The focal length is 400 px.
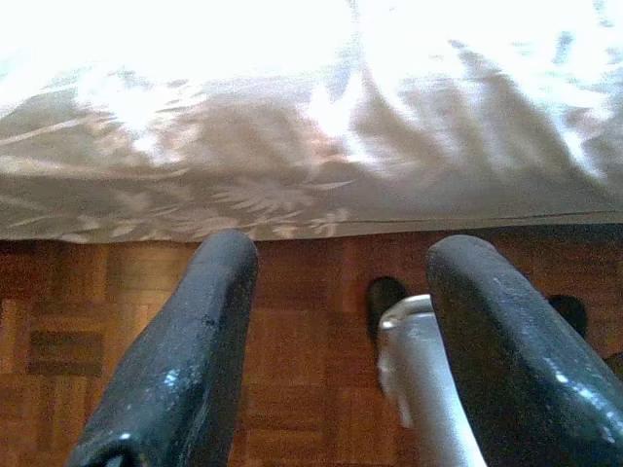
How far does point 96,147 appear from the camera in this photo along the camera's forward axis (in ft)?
0.971

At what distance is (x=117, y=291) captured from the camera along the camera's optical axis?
2.385 feet

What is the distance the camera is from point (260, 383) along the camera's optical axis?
0.699 meters

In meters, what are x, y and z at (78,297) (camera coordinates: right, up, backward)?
(-0.438, -0.123, -0.731)

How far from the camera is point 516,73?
0.842ft

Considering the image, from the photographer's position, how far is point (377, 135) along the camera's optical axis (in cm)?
27.8

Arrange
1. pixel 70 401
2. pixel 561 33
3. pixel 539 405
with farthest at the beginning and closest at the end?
pixel 70 401
pixel 561 33
pixel 539 405

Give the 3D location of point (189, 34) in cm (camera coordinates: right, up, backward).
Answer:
(-8.6, 14.0, -27.4)

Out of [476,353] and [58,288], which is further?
[58,288]

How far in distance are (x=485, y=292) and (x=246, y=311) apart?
0.051m

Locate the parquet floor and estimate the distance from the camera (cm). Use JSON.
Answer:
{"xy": [89, 322], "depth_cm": 72.8}

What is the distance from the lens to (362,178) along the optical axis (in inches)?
11.71

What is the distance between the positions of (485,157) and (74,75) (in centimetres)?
30.1

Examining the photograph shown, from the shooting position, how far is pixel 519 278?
0.246 feet

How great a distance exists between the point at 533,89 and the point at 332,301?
50.5 centimetres

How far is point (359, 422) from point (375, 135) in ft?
1.906

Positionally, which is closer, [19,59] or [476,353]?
[476,353]

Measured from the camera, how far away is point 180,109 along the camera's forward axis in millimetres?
281
